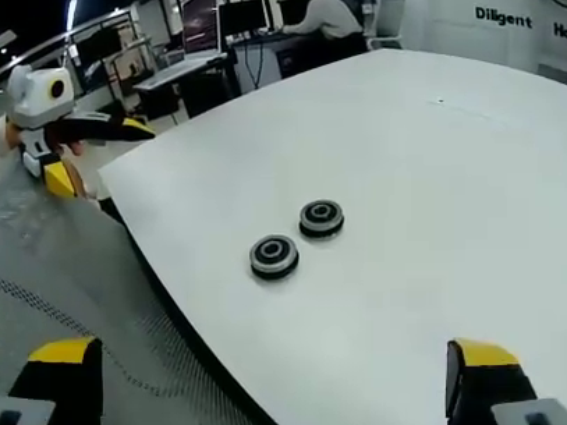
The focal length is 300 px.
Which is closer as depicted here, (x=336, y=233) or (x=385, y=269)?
(x=385, y=269)

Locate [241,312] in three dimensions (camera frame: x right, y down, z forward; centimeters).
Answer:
(-3.4, 8.3, 23.3)

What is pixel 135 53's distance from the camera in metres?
3.498

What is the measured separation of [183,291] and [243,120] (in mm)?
434

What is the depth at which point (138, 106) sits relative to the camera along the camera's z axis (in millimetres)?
3493

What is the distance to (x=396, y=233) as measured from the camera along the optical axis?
10.63 inches

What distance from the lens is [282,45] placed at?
202.5cm

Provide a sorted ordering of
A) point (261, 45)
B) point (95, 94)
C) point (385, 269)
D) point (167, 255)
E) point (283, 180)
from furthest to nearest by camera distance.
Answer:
point (95, 94) → point (261, 45) → point (283, 180) → point (167, 255) → point (385, 269)

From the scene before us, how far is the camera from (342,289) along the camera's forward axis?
0.768 ft

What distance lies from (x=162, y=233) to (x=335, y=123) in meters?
0.342

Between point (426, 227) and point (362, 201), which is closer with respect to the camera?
point (426, 227)

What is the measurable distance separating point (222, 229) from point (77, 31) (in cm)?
552.0

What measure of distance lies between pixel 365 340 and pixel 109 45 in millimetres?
4008

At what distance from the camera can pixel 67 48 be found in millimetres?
3427

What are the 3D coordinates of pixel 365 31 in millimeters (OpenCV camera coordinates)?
(747, -1576, 2171)

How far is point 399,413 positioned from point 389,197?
0.226m

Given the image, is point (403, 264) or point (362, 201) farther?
point (362, 201)

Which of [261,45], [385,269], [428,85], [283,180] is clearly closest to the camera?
[385,269]

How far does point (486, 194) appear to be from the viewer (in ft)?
0.930

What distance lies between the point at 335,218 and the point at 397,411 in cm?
18.1

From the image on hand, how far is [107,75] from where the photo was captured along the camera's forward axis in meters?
3.061

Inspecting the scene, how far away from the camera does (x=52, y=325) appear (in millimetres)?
147

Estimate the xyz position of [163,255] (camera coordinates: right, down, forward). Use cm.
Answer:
(-13.1, 4.8, 30.5)
